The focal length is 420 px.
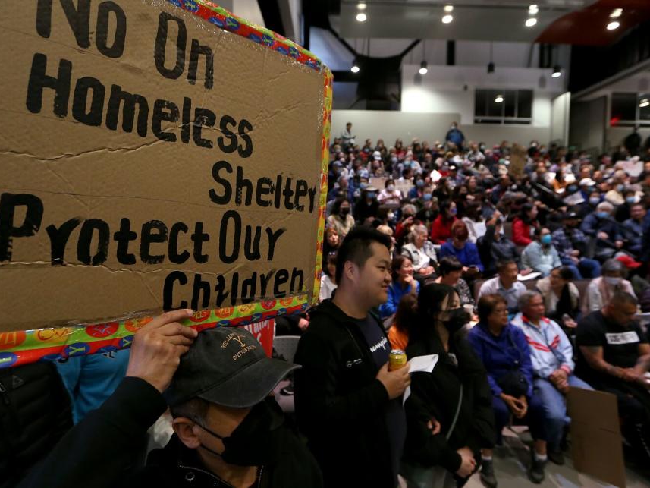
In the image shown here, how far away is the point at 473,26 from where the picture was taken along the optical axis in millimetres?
14441

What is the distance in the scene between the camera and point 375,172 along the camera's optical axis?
14.8 metres

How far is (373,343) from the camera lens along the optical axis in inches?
72.1

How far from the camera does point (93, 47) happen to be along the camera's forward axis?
32.2 inches

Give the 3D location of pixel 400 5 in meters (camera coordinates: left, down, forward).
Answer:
(-2.31, -7.38, 12.95)

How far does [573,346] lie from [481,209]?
5241 mm

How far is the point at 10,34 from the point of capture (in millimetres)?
708

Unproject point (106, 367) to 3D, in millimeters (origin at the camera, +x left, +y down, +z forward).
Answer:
(1011, 571, 1886)

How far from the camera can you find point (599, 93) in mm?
20242

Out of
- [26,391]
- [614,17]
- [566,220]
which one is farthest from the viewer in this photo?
[614,17]

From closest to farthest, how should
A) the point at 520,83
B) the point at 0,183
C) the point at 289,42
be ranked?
the point at 0,183 → the point at 289,42 → the point at 520,83

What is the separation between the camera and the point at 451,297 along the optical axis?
257cm

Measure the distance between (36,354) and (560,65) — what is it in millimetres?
25413

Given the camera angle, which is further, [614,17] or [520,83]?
[520,83]

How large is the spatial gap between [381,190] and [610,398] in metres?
9.75

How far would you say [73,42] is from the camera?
793 millimetres

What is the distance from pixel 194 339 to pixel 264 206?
395 mm

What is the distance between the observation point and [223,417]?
1047 mm

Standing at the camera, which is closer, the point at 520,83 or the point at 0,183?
the point at 0,183

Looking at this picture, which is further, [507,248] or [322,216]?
[507,248]

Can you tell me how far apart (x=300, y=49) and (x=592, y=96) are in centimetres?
2438

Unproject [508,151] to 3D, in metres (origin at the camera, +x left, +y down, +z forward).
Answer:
(-8.00, -4.04, 18.43)

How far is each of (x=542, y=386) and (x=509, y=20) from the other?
555 inches
